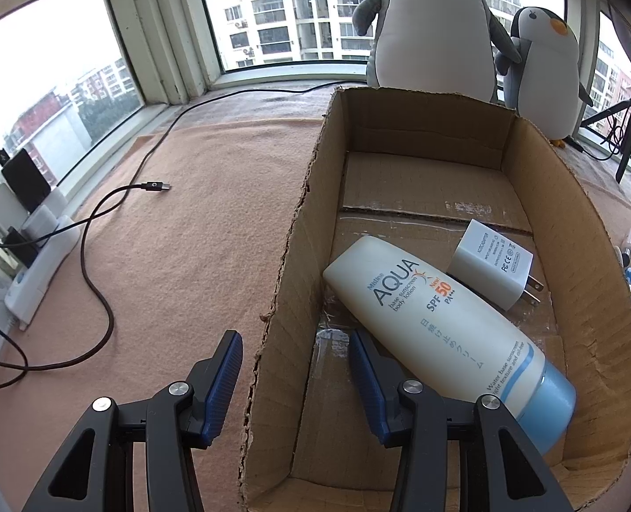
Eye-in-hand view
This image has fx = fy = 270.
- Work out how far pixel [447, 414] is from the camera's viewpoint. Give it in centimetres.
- 6.6 cm, roughly.
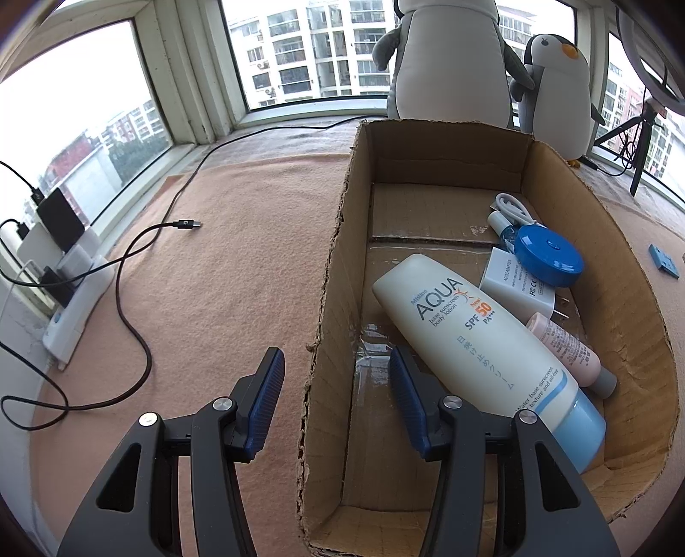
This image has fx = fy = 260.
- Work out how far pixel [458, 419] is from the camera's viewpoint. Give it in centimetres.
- 6.7 cm, roughly.
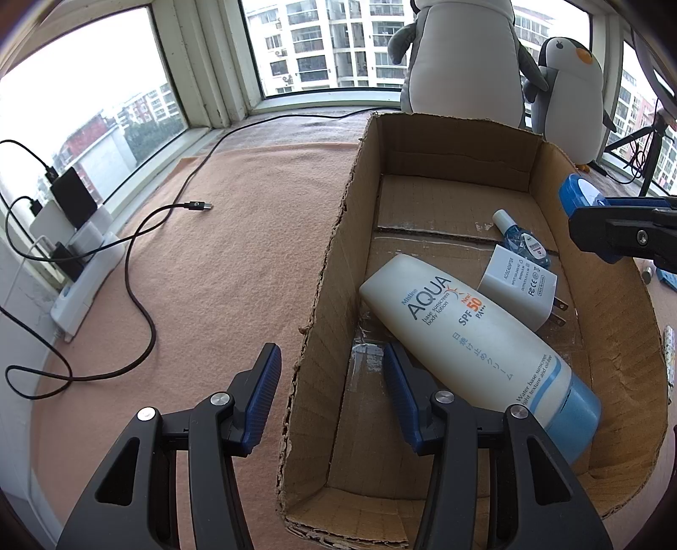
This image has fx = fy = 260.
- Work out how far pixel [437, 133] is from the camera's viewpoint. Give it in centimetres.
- 18.3 cm, roughly.
